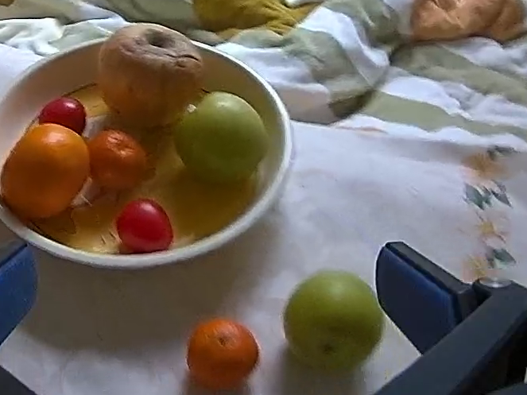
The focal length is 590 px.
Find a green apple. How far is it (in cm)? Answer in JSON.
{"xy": [333, 322], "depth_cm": 26.6}
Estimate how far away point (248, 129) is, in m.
0.351
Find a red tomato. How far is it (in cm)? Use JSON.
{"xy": [143, 225], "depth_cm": 32.2}
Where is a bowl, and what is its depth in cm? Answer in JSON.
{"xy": [59, 75], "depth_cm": 42.2}
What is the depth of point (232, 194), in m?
0.364
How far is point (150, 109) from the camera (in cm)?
37.6
